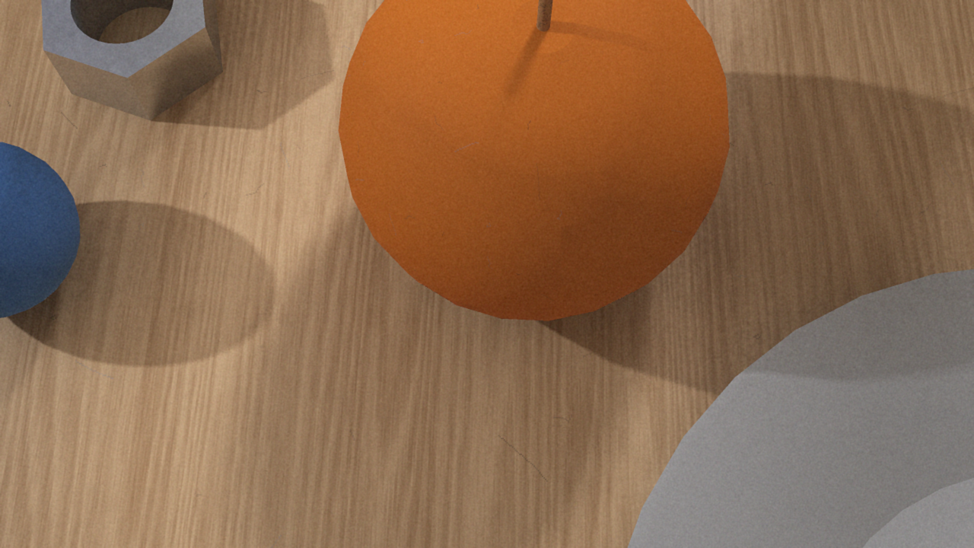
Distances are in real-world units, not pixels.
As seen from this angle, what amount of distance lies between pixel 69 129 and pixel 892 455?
21.1 cm

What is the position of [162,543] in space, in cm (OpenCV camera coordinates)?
(-7.1, 5.9, 24.2)

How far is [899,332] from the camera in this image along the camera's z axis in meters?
0.246

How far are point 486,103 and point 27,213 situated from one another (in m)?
0.105

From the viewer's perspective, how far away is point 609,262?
0.212m

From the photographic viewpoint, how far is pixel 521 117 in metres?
0.199

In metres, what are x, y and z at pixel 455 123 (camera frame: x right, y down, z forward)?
(-0.006, -0.027, 0.202)

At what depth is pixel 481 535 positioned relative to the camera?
0.800ft

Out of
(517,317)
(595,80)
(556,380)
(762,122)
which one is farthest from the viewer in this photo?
(762,122)

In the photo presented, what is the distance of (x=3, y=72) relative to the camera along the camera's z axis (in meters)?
0.286

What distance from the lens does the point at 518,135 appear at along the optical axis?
0.199m

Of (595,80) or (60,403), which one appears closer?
(595,80)

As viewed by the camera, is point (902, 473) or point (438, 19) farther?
point (902, 473)

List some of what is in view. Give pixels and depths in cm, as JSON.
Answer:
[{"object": "nut", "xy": [137, 65], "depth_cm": 26.3}]

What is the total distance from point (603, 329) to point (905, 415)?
6.9 cm

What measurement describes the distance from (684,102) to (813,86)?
0.305 ft

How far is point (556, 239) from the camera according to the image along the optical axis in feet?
0.675

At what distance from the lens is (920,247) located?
27.0 cm
